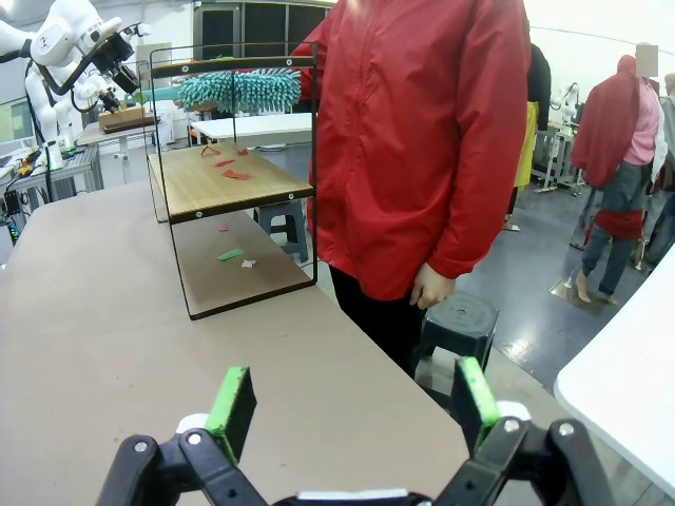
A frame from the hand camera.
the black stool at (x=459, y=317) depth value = 126.3cm.
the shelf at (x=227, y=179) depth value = 56.1cm.
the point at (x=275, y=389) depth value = 41.6cm.
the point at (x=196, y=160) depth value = 66.9cm.
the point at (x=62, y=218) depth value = 83.8cm.
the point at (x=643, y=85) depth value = 143.4cm.
